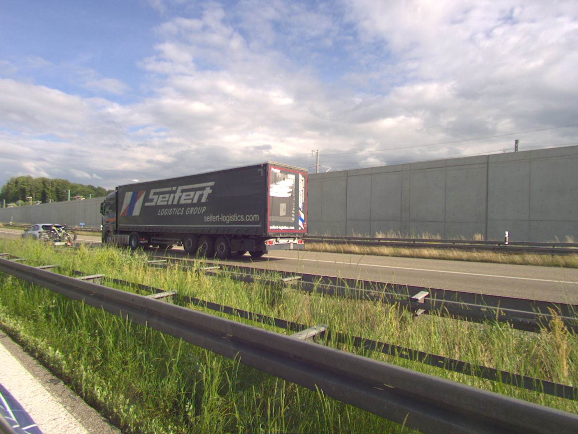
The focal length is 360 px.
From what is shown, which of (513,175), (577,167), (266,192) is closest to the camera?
(266,192)

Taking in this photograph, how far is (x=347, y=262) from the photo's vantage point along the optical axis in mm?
15549

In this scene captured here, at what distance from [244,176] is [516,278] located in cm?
1027

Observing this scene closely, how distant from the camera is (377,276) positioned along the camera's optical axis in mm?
11035

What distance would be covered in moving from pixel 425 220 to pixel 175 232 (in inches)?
639

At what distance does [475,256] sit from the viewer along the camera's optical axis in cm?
1671

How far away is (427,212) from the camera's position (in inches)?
960

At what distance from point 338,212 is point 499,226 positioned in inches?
510

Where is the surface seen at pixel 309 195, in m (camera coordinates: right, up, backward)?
(0.70, 0.75, -12.62)

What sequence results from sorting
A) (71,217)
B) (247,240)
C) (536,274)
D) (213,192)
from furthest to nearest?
(71,217) → (213,192) → (247,240) → (536,274)

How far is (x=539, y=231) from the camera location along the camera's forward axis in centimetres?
2027

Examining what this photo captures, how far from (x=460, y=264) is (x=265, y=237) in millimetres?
7979

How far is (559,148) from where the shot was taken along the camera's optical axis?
1976 cm

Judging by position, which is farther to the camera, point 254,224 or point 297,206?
point 254,224

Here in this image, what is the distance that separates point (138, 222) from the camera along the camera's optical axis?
21.1 metres

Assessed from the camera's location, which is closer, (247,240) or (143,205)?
(247,240)

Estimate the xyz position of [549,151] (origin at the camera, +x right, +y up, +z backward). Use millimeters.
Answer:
(14397, 3531, -20075)

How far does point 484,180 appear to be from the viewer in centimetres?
2216

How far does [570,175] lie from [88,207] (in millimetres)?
67180

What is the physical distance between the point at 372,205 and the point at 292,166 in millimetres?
15069

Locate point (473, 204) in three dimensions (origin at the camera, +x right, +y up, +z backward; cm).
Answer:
(1144, 73, -2254)

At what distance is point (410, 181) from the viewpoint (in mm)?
25189
